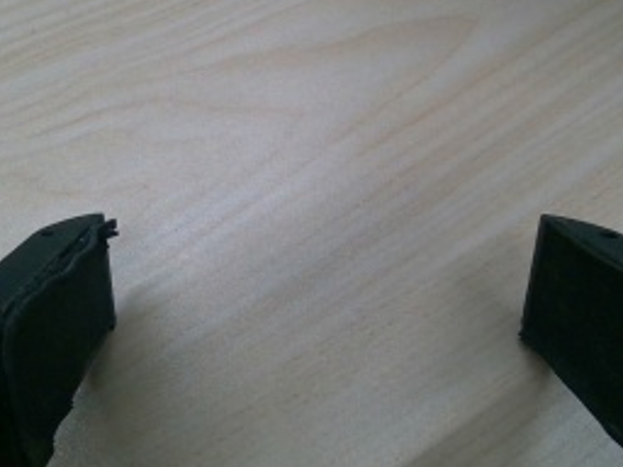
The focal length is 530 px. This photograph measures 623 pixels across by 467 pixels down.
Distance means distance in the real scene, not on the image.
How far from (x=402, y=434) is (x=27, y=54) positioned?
0.126 metres

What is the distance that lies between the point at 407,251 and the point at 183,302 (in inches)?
1.86

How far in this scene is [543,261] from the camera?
87 mm

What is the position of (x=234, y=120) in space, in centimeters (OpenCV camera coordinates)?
(-1.8, -2.7, 12.4)

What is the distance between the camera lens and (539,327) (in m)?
0.098

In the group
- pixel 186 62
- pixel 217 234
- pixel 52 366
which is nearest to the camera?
pixel 52 366

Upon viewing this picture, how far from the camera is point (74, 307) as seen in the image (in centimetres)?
7.7

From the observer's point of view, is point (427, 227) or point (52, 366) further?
point (427, 227)

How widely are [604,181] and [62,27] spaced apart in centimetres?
13.9

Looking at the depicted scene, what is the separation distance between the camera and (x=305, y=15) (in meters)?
0.141

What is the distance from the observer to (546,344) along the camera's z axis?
0.095 meters

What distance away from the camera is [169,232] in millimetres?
111

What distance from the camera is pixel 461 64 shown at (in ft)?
0.445

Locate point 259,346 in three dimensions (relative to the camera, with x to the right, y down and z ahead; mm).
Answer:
(-10, 22, 102)

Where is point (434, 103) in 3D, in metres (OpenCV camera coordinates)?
(0.029, -0.032, 0.130)

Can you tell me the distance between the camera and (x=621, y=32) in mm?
143

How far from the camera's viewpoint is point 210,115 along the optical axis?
0.125m

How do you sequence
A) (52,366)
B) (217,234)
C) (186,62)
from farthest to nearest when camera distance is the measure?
(186,62)
(217,234)
(52,366)

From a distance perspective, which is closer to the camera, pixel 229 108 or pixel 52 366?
pixel 52 366

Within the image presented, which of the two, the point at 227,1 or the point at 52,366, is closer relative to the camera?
the point at 52,366

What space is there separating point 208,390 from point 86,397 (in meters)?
0.023

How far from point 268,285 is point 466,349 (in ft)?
0.131

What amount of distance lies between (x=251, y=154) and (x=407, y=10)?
62 mm
